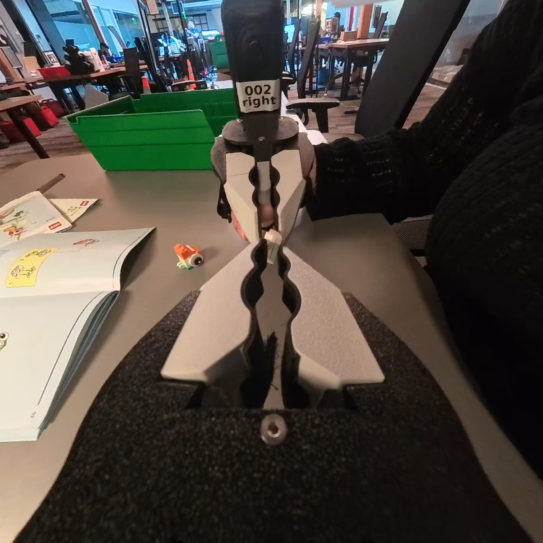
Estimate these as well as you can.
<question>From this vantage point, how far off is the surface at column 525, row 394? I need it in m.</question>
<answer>~0.121 m</answer>
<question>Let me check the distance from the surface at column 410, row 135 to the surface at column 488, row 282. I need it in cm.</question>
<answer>~25.6 cm</answer>
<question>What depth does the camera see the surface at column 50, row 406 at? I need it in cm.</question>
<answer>~16.2 cm</answer>
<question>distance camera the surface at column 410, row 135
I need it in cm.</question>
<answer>~30.7 cm</answer>
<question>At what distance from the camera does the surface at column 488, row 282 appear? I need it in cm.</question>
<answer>~14.2 cm</answer>
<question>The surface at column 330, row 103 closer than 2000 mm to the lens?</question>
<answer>yes</answer>
